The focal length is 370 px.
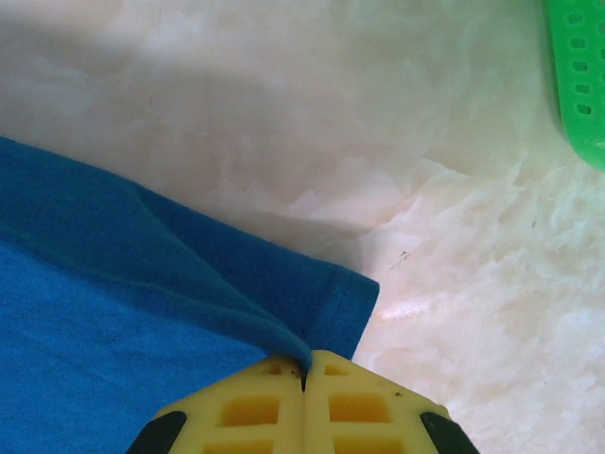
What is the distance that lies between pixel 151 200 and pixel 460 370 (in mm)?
159

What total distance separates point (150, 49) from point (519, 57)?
12.6 cm

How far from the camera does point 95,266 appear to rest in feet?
0.381

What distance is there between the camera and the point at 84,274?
116 millimetres

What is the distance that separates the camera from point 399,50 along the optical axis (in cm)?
12.3

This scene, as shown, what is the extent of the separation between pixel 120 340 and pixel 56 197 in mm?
53

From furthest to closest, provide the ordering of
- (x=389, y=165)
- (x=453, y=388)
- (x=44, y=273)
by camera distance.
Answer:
(x=453, y=388) → (x=389, y=165) → (x=44, y=273)

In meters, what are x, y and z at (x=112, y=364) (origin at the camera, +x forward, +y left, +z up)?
(0.133, 0.069, -0.048)

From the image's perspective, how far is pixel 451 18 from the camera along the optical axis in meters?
0.124

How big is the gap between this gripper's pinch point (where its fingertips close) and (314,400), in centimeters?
2.6

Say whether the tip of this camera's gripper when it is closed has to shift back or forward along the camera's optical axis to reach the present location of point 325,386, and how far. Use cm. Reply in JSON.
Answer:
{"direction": "back", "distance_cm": 2.1}

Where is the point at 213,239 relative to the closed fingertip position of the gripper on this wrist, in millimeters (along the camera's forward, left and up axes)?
(33, 31, 32)

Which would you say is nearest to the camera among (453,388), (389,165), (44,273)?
(44,273)

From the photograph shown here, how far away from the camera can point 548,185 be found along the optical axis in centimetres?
15.6

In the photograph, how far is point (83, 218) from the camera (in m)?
0.112

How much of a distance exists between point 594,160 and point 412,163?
6.6 centimetres

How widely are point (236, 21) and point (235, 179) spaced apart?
4.7cm

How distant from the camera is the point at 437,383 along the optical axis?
0.585ft

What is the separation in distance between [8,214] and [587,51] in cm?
18.0

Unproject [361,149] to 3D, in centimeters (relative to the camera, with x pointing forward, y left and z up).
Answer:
(13.1, -2.1, 2.9)

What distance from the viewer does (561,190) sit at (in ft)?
0.519

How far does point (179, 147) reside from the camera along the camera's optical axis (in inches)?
4.60

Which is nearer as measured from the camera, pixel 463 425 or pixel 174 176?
pixel 174 176

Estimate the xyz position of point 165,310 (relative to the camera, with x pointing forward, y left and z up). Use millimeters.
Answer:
(122, 45, -26)

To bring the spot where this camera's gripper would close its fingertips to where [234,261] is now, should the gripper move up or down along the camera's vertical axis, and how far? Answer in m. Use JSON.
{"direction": "up", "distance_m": 0.025}

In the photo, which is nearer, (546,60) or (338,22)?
(338,22)
